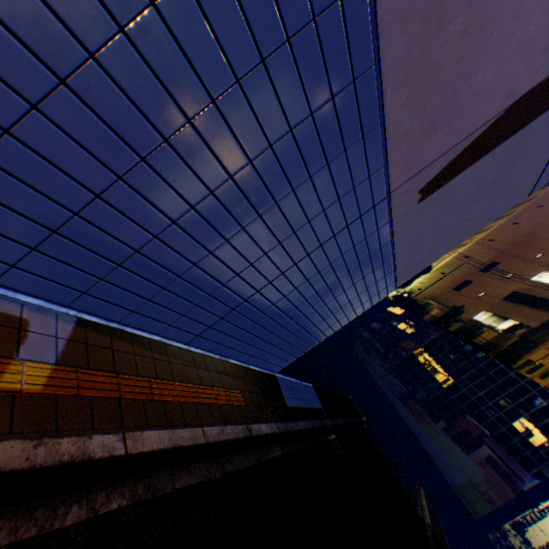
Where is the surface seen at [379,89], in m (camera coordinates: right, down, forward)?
(1.23, -2.16, 3.21)

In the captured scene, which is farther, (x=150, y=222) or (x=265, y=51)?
(x=150, y=222)

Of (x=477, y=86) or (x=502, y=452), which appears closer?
(x=477, y=86)

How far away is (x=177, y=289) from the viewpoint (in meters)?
3.95

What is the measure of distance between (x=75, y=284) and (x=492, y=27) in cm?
577

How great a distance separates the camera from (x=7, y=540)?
1.91m

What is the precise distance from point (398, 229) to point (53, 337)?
5.91m

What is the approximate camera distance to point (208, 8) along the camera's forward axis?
6.62 feet

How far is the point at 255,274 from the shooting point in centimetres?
455

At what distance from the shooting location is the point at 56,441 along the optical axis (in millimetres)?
2348

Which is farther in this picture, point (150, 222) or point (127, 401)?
point (127, 401)

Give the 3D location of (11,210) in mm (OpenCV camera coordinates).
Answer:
(-2249, -547, 2348)

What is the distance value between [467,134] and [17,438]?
6753mm

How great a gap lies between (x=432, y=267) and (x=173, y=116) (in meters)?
46.4

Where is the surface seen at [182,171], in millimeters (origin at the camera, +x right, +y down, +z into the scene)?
(-934, -1047, 2779)

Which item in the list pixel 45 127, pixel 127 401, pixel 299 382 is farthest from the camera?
pixel 299 382

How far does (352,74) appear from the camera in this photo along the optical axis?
288cm

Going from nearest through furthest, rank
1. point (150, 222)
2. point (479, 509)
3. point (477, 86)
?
point (150, 222) < point (477, 86) < point (479, 509)

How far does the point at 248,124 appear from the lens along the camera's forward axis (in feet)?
9.04

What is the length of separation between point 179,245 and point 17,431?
220cm

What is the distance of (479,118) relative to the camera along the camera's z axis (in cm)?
439

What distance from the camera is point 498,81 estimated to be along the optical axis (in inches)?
157

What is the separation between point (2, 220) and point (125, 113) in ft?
4.68
